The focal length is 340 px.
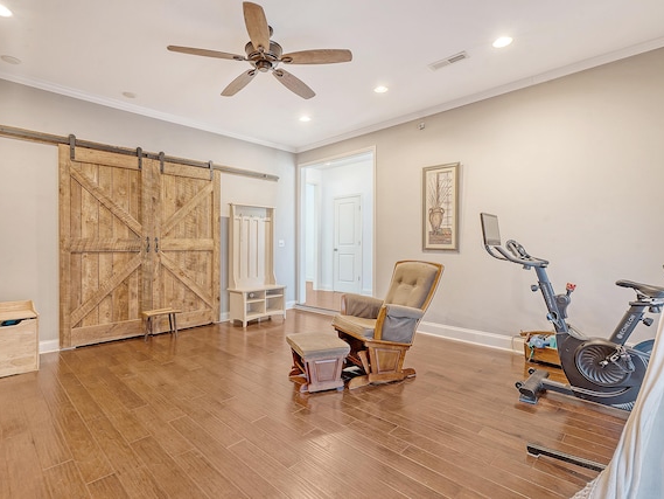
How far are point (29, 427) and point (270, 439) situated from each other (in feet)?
5.31

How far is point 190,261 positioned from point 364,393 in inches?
129

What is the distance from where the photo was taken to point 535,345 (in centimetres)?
299

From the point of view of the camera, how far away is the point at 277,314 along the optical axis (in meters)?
5.44

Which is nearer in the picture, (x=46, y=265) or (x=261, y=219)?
(x=46, y=265)

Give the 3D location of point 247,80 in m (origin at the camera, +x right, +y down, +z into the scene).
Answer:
(-0.77, -1.55, 3.04)

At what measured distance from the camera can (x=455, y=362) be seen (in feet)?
11.7

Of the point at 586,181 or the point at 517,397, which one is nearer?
the point at 517,397

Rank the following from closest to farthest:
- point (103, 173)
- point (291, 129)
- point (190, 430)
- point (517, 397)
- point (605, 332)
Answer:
point (190, 430) < point (517, 397) < point (605, 332) < point (103, 173) < point (291, 129)

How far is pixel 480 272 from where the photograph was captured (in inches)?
164

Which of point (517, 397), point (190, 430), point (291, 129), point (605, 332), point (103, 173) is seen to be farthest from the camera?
point (291, 129)

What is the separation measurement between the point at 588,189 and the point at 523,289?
3.92 feet

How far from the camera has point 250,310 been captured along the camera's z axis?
214 inches

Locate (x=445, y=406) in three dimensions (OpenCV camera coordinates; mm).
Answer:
(866, 1205, 2605)

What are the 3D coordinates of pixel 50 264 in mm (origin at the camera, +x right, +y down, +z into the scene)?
(-3196, 173, 3713)

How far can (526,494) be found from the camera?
1.67 meters

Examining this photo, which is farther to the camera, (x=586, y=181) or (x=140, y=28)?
(x=586, y=181)

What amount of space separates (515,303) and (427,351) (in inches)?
44.4

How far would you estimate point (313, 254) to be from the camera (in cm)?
880

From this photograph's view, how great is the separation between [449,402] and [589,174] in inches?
105

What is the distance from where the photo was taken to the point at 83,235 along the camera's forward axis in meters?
3.92

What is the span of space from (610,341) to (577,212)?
159cm

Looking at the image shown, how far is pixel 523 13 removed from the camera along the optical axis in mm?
2658
